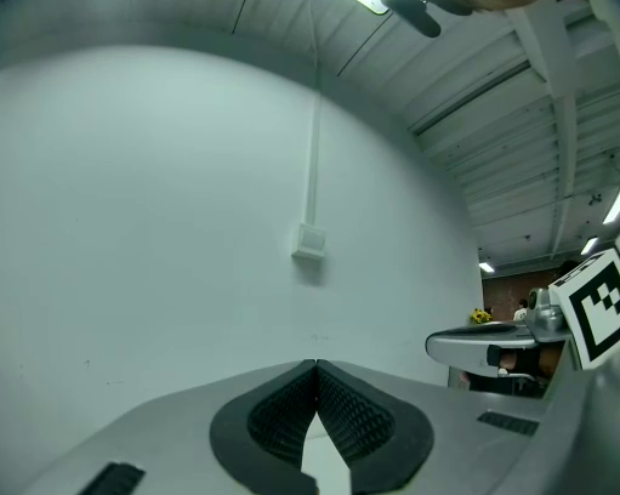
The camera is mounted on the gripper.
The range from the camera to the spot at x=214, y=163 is forty-eight centimetres.
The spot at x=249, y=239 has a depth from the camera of forty-seven centimetres.
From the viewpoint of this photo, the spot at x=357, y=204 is seventy centimetres away.
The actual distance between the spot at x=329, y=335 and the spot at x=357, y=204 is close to forty-nine centimetres.
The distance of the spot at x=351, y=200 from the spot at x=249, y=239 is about forty-two centimetres.
